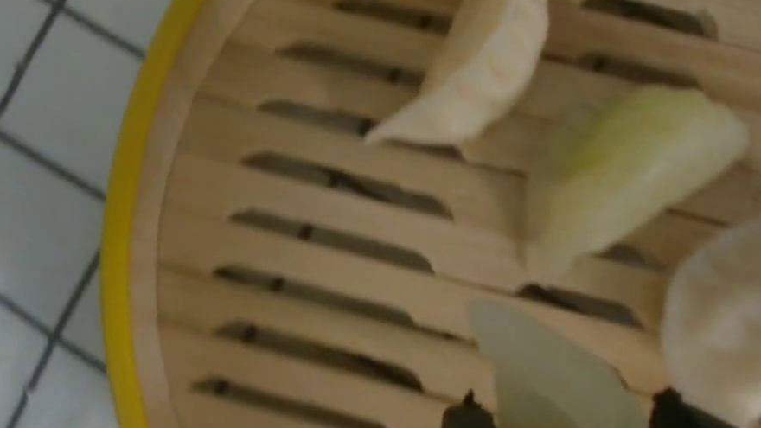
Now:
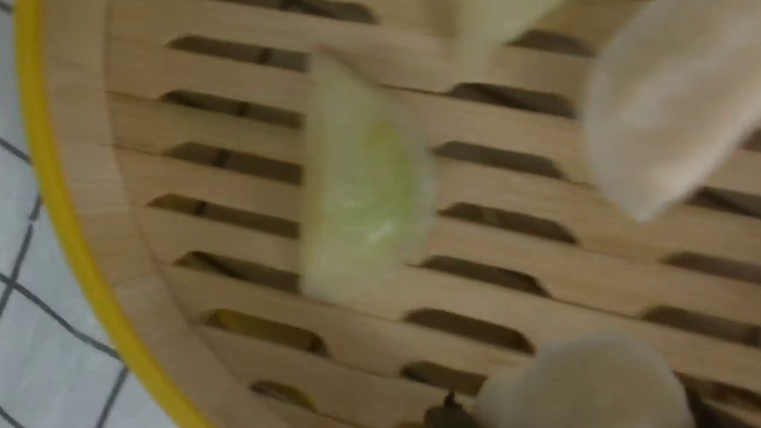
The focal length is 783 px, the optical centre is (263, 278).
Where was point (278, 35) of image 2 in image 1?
[344, 222]
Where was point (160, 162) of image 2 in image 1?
[211, 342]
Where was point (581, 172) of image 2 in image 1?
[648, 380]
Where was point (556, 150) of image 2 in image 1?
[623, 357]
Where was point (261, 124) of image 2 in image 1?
[323, 309]
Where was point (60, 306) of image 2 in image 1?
out of view
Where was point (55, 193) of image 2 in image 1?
[129, 382]
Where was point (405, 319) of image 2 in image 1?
out of view
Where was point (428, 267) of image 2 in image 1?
out of view
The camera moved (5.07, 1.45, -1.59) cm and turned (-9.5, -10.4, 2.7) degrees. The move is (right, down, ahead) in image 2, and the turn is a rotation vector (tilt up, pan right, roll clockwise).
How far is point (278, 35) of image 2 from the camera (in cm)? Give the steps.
Same point in image 1: (344, 222)
Lens distortion: small
Without the rotation = (344, 222) rotated by (9.5, 10.4, -2.7) degrees = (490, 76)
Parallax in x = 490 - 278 = 212 px
Pixels from centre = 490 - 263 = 227 px
Depth = (focal length * move right - pixels from centre * move ahead) / parallax = (783 * 5.07 - 227 * (-1.59)) / 212 = (3969.81 - (-360.93)) / 212 = 4330.74 / 212 = 20.4 cm
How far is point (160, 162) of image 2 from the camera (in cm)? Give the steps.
Same point in image 1: (211, 342)
Lens distortion: small
Without the rotation = (211, 342) rotated by (9.5, 10.4, -2.7) degrees = (354, 211)
Parallax in x = 354 - 160 = 194 px
Pixels from centre = 354 - 263 = 91 px
Depth = (focal length * move right - pixels from centre * move ahead) / parallax = (783 * 5.07 - 91 * (-1.59)) / 194 = (3969.81 - (-144.69)) / 194 = 4114.5 / 194 = 21.2 cm
